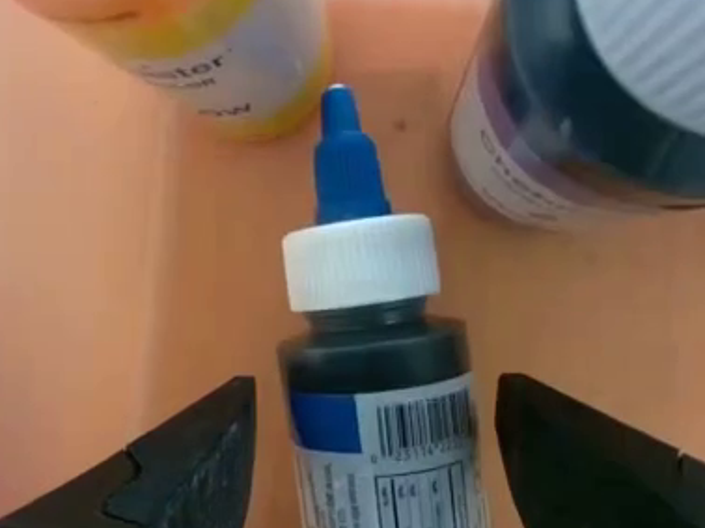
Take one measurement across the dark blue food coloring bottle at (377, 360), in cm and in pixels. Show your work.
True size ~ 3.0 cm
Edges: (280, 372), (467, 349)
Apparent size = sqrt((467 - 280)**2 + (372 - 349)**2) = 188 px
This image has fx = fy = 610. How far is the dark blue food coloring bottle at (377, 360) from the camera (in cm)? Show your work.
Depth = focal length * true size / apparent size = 610 * 3.0 / 188 = 9.7 cm
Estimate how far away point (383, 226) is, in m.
0.093
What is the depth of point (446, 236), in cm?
12.4
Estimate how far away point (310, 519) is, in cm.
9.9
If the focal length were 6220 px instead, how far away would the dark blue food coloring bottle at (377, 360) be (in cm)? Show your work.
Depth = focal length * true size / apparent size = 6220 * 3.0 / 188 = 99.3 cm
